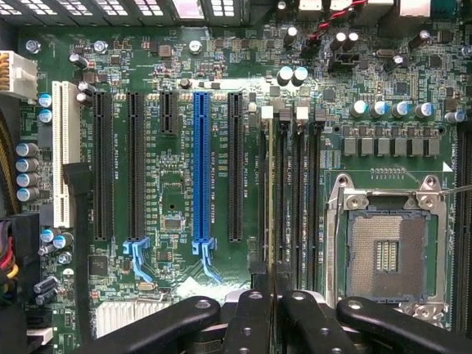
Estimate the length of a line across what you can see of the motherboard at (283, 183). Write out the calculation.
Physical span ≈ 26.6 cm
Opposite edges: (24, 191), (454, 179)
Span in pixels = √((454 − 24)² + (191 − 179)²) = 430 px
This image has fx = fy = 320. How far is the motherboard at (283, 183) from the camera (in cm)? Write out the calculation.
Distance from the camera = focal length × physical span ÷ span in pixels = 320 × 26.6 ÷ 430 = 19.8 cm
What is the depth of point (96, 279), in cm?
20.3
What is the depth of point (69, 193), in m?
0.18
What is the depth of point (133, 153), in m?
0.20
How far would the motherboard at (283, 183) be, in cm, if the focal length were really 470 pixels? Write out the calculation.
Distance from the camera = focal length × physical span ÷ span in pixels = 470 × 26.6 ÷ 430 = 29.1 cm
